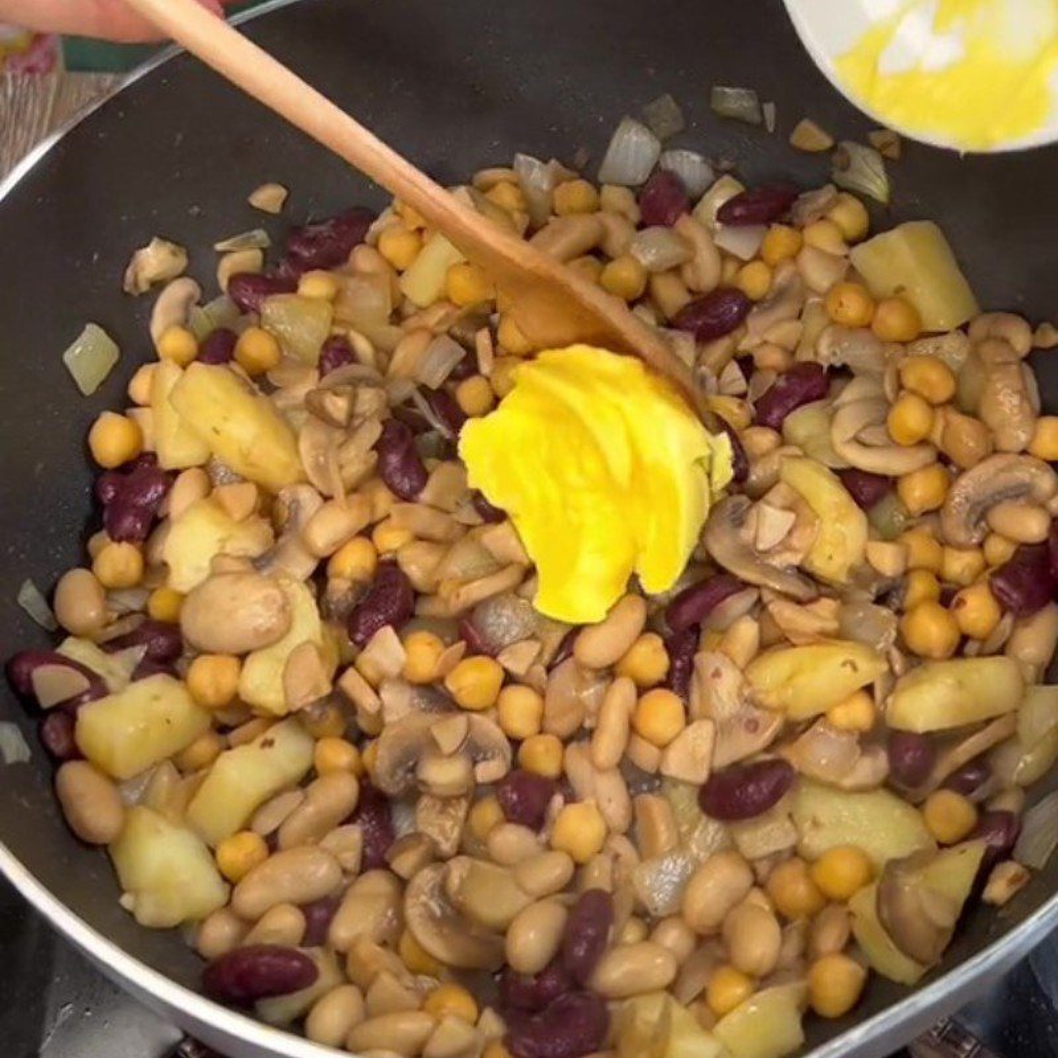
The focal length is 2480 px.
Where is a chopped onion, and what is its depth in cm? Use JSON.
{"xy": [91, 359], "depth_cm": 48.5}
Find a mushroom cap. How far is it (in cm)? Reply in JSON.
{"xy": [746, 556], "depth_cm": 45.5}
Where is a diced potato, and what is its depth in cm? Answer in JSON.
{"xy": [955, 693], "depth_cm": 43.1}
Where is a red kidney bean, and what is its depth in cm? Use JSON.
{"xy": [258, 974], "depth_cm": 40.8}
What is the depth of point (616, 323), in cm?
44.3
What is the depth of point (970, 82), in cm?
40.0
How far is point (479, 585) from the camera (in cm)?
45.7
